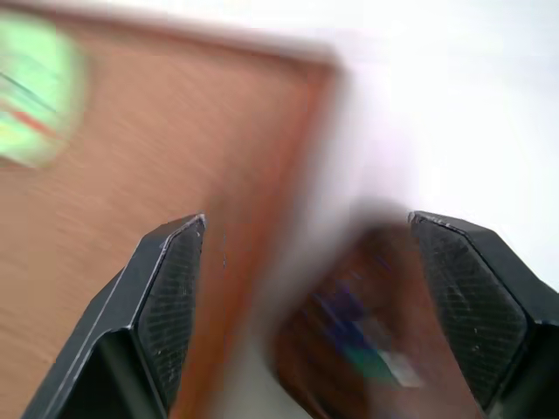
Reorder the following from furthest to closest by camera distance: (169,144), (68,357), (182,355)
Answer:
1. (169,144)
2. (182,355)
3. (68,357)

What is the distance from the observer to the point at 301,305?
0.467ft

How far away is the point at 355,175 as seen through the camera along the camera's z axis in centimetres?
16.9

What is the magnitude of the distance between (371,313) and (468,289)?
0.067 m

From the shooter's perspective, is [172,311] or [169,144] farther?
[169,144]

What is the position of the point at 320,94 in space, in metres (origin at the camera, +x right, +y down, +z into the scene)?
(0.025, -0.061, 0.184)

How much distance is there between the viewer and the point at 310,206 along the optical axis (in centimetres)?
16.3

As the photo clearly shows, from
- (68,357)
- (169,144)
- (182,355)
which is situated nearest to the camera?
(68,357)

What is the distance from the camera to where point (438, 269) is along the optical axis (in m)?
0.089

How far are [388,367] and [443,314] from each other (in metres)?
0.051

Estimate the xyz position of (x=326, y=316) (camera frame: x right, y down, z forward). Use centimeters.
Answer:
(2.1, 4.4, 13.9)

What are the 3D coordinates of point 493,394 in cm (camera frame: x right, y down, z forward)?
(4.3, 3.7, 6.7)

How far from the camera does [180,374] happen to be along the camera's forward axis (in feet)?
0.246

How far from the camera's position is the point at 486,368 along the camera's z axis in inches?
2.70

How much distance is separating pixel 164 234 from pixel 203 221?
0.024m

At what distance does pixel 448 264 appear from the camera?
0.273 feet

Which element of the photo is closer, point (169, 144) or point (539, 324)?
point (539, 324)

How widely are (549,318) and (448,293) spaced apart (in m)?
0.026

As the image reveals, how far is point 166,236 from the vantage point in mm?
78

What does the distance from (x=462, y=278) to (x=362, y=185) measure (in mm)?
95

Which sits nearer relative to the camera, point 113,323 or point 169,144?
point 113,323

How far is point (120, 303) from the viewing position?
0.062 metres
